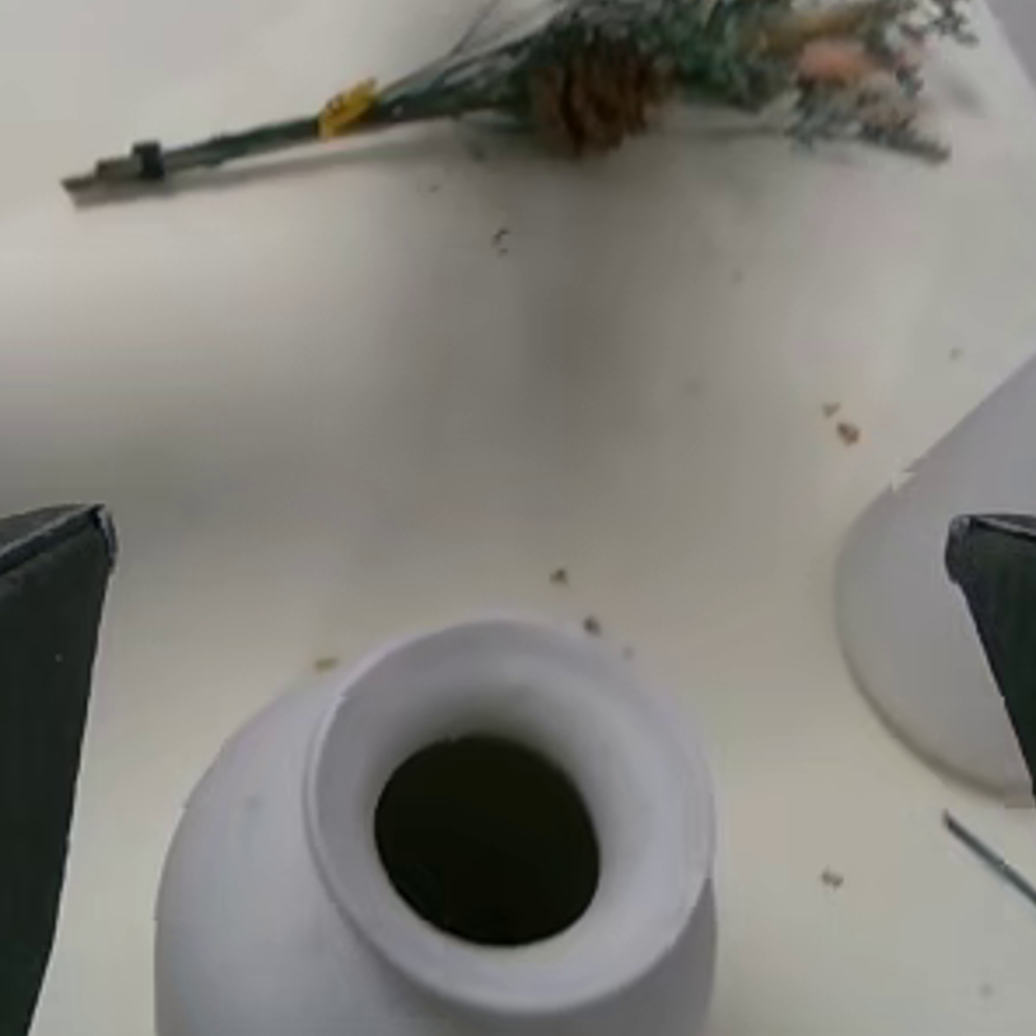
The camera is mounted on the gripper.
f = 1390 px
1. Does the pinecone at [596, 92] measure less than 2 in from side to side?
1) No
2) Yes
2)
